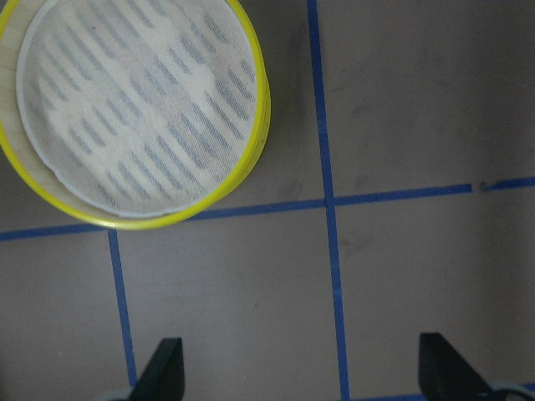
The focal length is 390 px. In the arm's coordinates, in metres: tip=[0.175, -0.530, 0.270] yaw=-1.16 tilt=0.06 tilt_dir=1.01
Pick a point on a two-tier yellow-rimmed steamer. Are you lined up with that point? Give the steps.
Two-tier yellow-rimmed steamer: pixel (136, 104)
Going straight down, the gripper lands at: (289, 242)
Error right in the picture ≈ -0.131 m
Error up in the picture ≈ 0.137 m
Picture right, in the arm's axes = (cos(yaw), sin(yaw)) = (cos(-1.16), sin(-1.16)) = (0.399, -0.917)
Picture up, in the arm's axes = (-sin(yaw), cos(yaw)) = (0.917, 0.399)
Move = error right × picture right + error up × picture up = -0.131 × (0.399, -0.917) + 0.137 × (0.917, 0.399) = (0.073, 0.175) m
Target = tip + move = (0.175, -0.530) + (0.073, 0.175) = (0.248, -0.355) m
Length of the move = √(0.073² + 0.175²) = 0.190 m
Lined up (within 0.02 m)? 0.190 ≥ 0.02, so no
